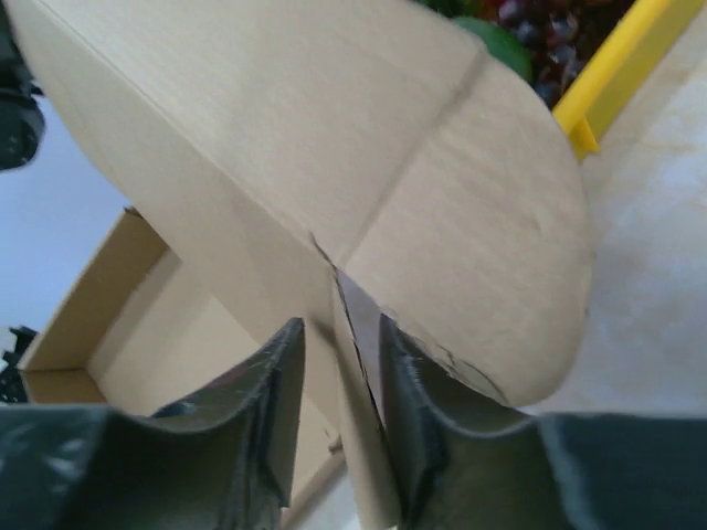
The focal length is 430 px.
Relative to the camera, the spot at pixel (249, 149) sits at a depth of 136 mm.
From the viewpoint of this photo, the spot at pixel (695, 216) is 239 mm away.
Of the spot at pixel (256, 106) and the spot at pixel (692, 267), nearest the camera position is the spot at pixel (256, 106).
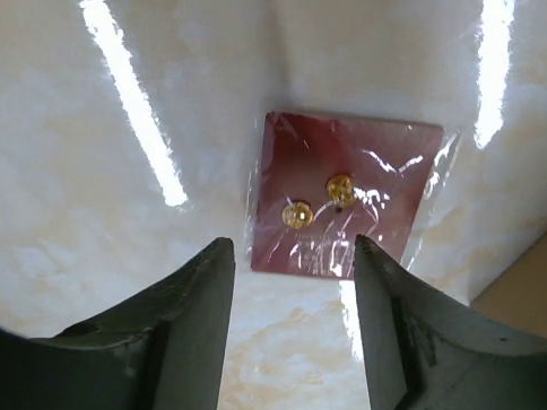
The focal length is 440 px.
Relative to the camera, the spot at pixel (3, 315) sits at a depth of 202 mm.
From the viewpoint of this photo, the spot at pixel (179, 72) is 134 mm away.
Of the spot at pixel (166, 350) and the spot at pixel (352, 189), nearest the camera position is the spot at pixel (166, 350).
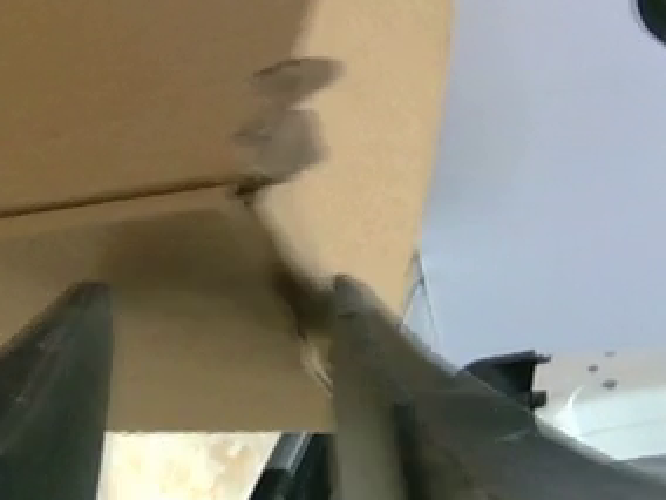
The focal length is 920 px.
Relative to the camera, the spot at pixel (306, 264) sits at a depth of 140 mm.
From the viewpoint of this photo, the spot at pixel (660, 341) is 918 mm away.
Of the spot at pixel (179, 465) and the spot at pixel (45, 430), nearest the camera position is the spot at pixel (45, 430).
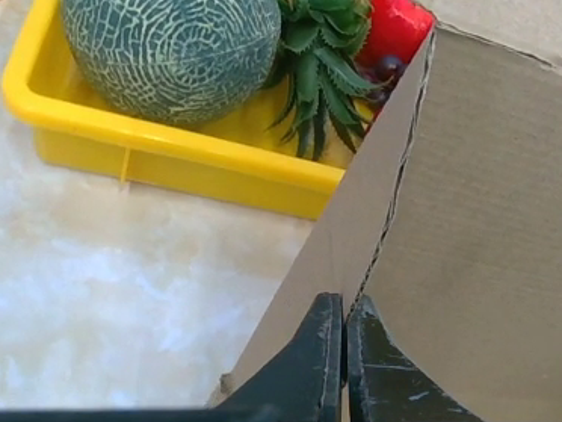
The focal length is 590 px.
Relative to the camera, the spot at pixel (428, 108) sits at a depth of 141 mm.
From the viewpoint of this photo, the spot at pixel (497, 318) is 209 mm away.
Of the spot at pixel (420, 183) and the spot at pixel (284, 273), nearest the camera position is the spot at pixel (420, 183).
